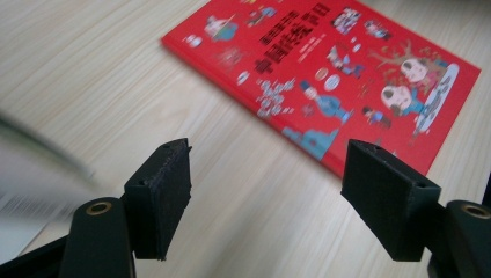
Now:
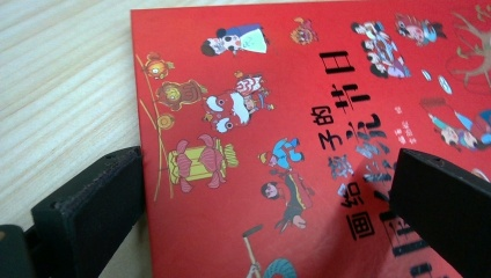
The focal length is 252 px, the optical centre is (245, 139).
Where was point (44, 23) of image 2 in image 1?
[114, 31]
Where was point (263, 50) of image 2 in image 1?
[221, 29]
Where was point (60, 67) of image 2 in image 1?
[126, 50]
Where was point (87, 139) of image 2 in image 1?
[143, 78]
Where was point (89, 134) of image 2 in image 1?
[144, 77]
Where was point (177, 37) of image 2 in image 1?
[179, 28]
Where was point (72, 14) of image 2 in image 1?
[126, 25]
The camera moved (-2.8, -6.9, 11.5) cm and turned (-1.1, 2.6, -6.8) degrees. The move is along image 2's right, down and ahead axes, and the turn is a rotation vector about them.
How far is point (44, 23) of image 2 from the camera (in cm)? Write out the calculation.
Same point in image 1: (114, 31)
Lens distortion: small
Without the rotation = (114, 31) rotated by (1.1, -2.6, 6.8) degrees = (112, 7)
Parallax in x = 112 - 44 = 68 px
Pixels from centre = 112 - 245 = -133 px
Depth = (focal length * move right - pixels from centre * move ahead) / parallax = (252 * (-2.8) - (-133) * 11.5) / 68 = (-705.6 - (-1529.5)) / 68 = 823.9 / 68 = 12.1 cm
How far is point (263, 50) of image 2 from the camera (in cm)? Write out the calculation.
Same point in image 1: (221, 29)
Lens distortion: small
Without the rotation = (221, 29) rotated by (1.1, -2.6, 6.8) degrees = (223, 20)
Parallax in x = 223 - 263 = -40 px
Pixels from centre = 223 - 245 = -22 px
Depth = (focal length * move right - pixels from centre * move ahead) / parallax = (252 * (-2.8) - (-22) * 11.5) / (-40) = (-705.6 - (-253)) / (-40) = -452.6 / (-40) = 11.3 cm
